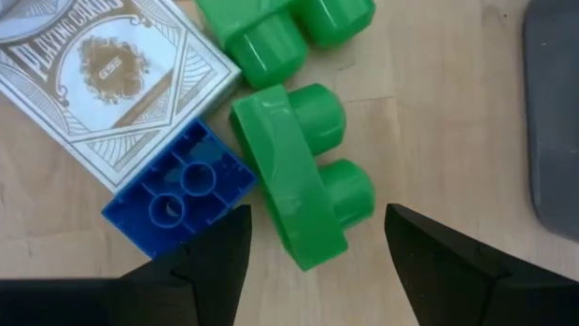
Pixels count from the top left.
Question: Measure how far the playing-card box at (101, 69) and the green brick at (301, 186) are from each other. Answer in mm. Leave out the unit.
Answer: 80

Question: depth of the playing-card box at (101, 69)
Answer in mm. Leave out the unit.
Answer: 104

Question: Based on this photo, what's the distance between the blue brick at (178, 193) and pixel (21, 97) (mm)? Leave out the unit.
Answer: 62

